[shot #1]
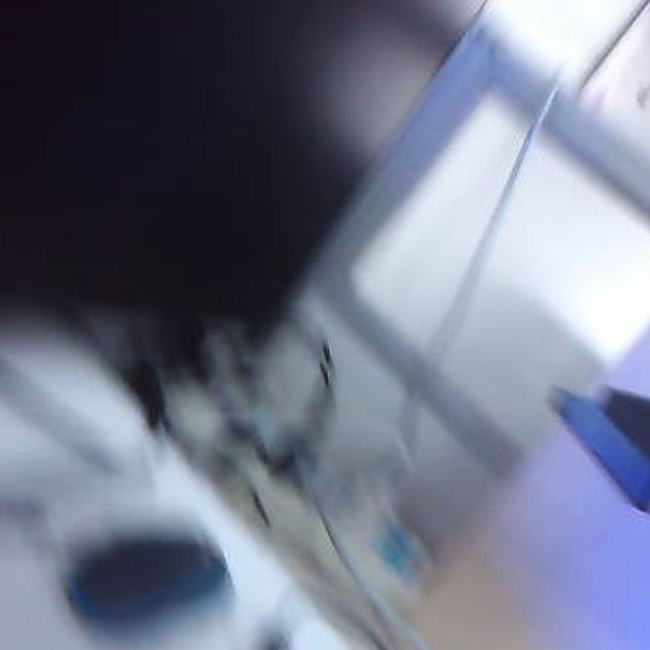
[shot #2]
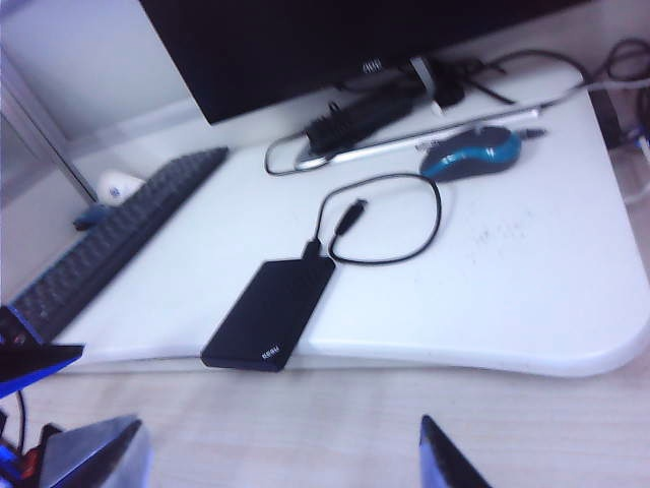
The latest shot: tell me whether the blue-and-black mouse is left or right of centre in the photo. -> Right.
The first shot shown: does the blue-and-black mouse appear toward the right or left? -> Left.
